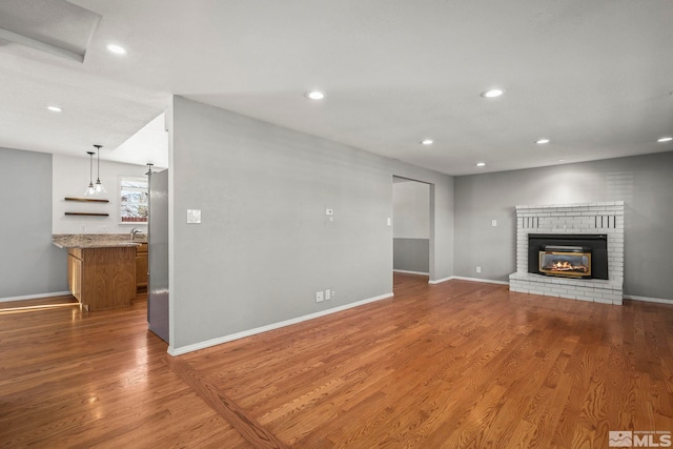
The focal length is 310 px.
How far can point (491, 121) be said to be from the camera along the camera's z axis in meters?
3.62

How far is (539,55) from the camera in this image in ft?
7.25

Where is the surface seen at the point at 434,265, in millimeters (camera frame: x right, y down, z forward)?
(2096, 874, 6707)

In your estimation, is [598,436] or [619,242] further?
[619,242]

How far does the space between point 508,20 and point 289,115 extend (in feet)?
7.19

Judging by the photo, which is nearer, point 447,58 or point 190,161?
point 447,58

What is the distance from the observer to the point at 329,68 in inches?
95.1

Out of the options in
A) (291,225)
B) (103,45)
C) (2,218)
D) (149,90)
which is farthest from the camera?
(2,218)

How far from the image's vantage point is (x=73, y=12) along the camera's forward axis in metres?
1.89

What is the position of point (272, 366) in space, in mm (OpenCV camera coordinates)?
(-551, 1229, 2723)

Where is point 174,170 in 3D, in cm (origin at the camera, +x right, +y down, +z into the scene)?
(-152, -50, 295)

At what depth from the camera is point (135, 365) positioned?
2748 millimetres

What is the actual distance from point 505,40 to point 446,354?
8.51 feet

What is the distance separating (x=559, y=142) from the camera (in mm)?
4438

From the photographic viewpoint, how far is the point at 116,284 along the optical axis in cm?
477

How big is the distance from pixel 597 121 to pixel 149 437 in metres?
5.02

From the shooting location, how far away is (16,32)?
2076 mm

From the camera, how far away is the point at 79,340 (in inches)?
132

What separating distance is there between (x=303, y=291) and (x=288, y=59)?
268cm

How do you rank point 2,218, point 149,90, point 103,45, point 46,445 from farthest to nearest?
point 2,218, point 149,90, point 103,45, point 46,445

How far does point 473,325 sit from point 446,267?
11.1ft

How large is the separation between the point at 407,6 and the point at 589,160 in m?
5.68

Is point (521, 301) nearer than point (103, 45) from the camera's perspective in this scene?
No
